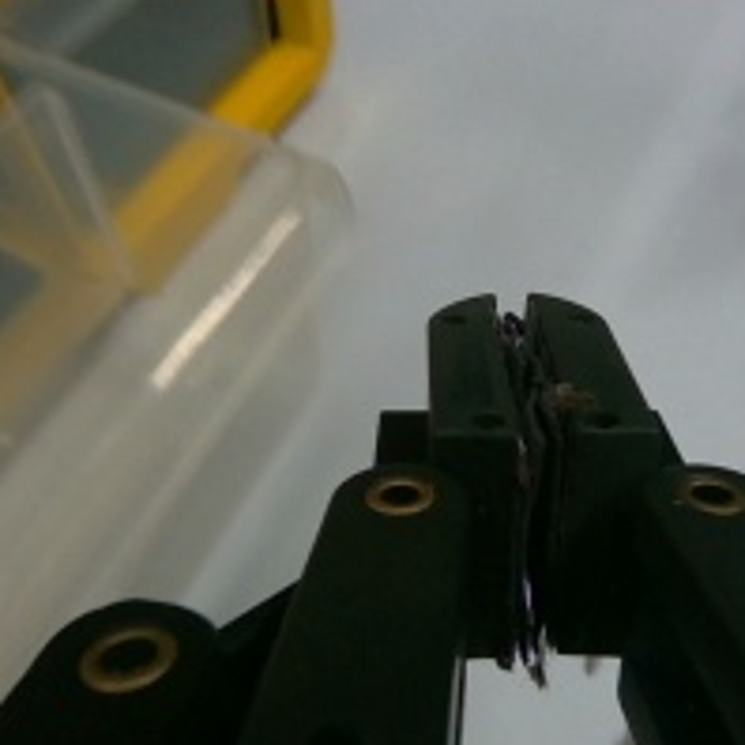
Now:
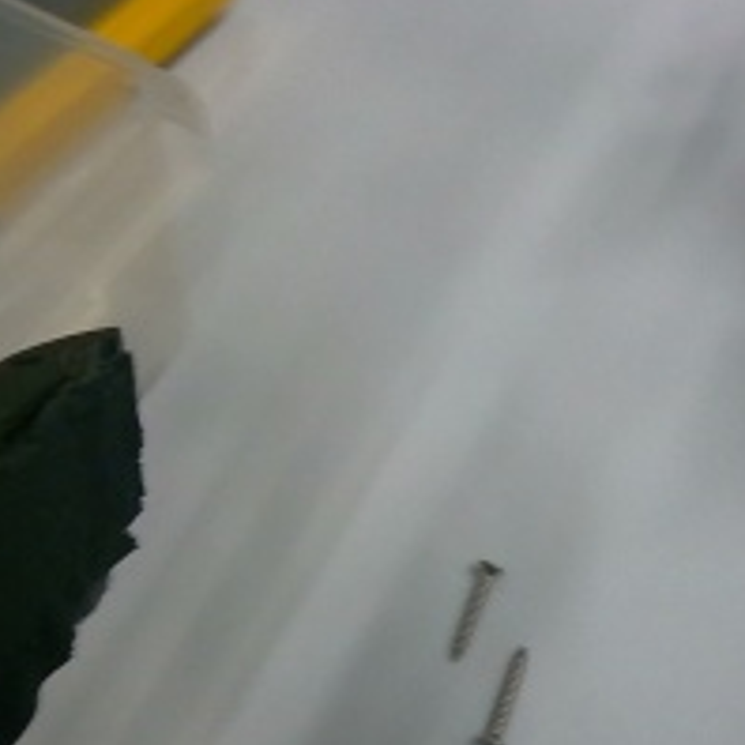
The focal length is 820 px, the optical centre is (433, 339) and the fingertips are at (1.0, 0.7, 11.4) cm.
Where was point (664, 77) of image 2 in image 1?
[735, 106]
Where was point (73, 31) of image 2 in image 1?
[211, 125]
